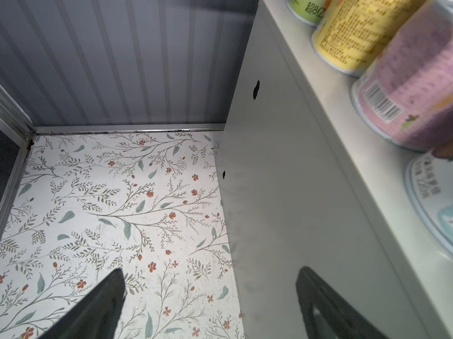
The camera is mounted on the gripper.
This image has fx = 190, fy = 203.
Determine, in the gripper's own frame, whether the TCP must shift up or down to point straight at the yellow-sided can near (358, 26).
Up.

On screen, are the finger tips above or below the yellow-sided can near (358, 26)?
Below.

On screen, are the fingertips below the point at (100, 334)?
No.

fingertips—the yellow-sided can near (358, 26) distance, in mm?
199 mm.

